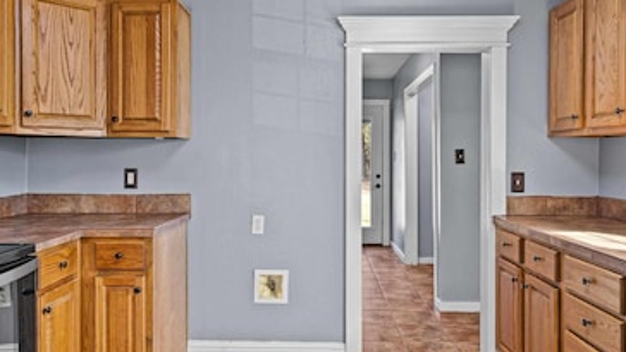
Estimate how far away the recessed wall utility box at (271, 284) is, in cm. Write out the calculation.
Edge pixels: (253, 287), (288, 287)
Real span ≈ 21.3 cm
Span in the image = 288 − 253 = 35 px
Focal length ≈ 580 px
Distance from the camera = focal length × real span / span in the image = 580 × 21.3 / 35 = 353.0 cm
